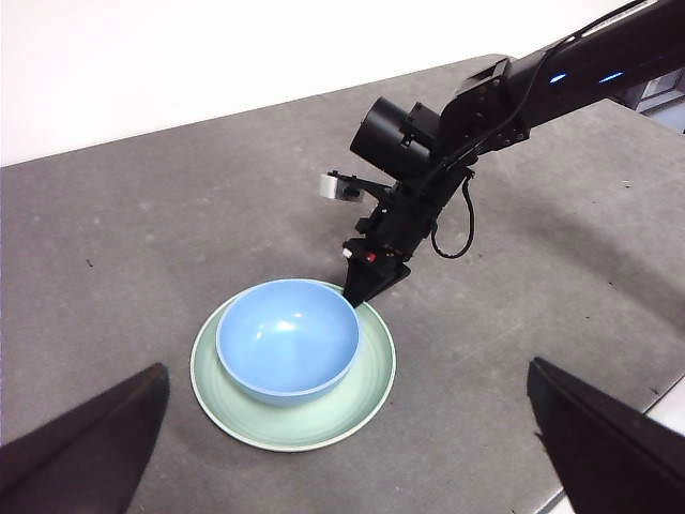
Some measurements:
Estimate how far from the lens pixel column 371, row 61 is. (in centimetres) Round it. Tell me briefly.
The depth of pixel column 371, row 61 is 103 centimetres.
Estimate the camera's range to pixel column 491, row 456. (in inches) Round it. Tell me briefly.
The distance from the camera to pixel column 491, row 456 is 18 inches.
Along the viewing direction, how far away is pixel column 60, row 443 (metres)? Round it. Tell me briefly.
In camera coordinates, pixel column 60, row 443 has a depth of 0.08 metres.
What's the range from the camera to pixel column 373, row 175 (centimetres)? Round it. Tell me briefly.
The distance from the camera to pixel column 373, row 175 is 78 centimetres.
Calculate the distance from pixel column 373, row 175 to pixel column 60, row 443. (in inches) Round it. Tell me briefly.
The straight-line distance between pixel column 373, row 175 and pixel column 60, row 443 is 28 inches.
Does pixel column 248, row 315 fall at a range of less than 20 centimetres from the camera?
No.
